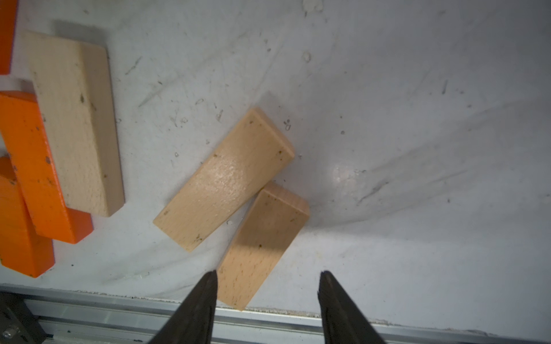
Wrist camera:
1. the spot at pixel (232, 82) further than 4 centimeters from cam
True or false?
True.
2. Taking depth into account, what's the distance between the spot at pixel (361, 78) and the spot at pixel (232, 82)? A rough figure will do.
Around 6 centimeters.
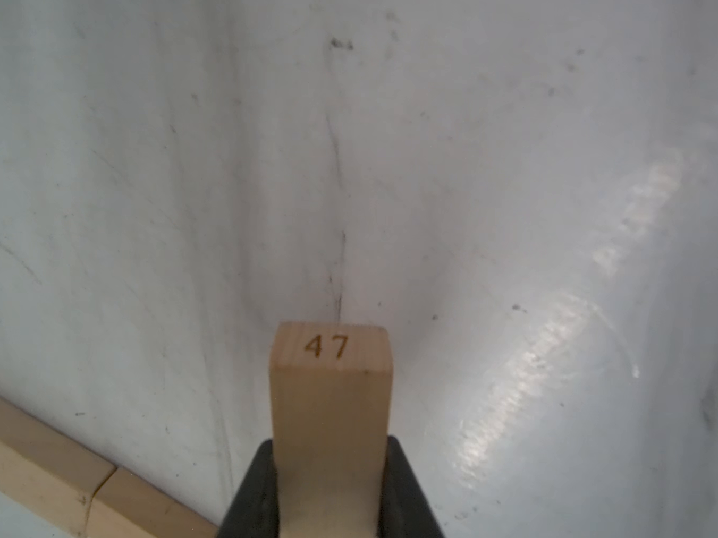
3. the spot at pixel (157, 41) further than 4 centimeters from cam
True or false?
True.
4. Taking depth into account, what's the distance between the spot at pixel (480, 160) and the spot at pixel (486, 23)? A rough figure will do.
Around 3 centimeters.
